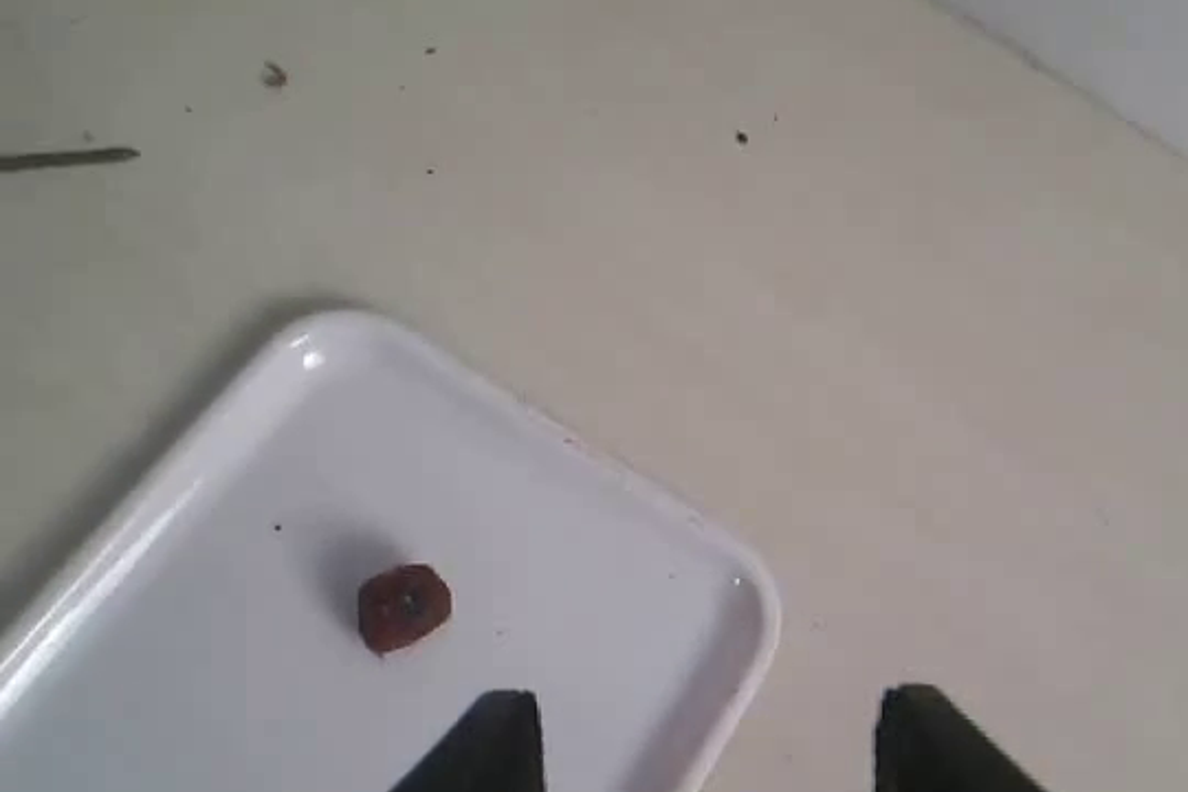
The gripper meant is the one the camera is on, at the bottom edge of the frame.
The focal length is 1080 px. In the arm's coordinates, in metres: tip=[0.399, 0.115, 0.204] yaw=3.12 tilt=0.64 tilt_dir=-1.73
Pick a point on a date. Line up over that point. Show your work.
Date: pixel (403, 606)
Spot straight below the gripper: (611, 772)
Gap right in the picture ~ -0.064 m
Gap up in the picture ~ 0.047 m
Picture right, in the arm's axes = (cos(yaw), sin(yaw)) = (cos(3.12), sin(3.12)) = (-1.000, 0.022)
Picture up, in the arm's axes = (-sin(yaw), cos(yaw)) = (-0.022, -1.000)
Move = gap right * picture right + gap up * picture up = -0.064 * (-1.000, 0.022) + 0.047 * (-0.022, -1.000) = (0.063, -0.048) m
Goal = tip + move = (0.399, 0.115) + (0.063, -0.048) = (0.462, 0.067) m
Length of the move = sqrt(0.063**2 + (-0.048)**2) = 0.079 m
Lined up before moving (within 0.02 m)? 0.079 >= 0.02, so no
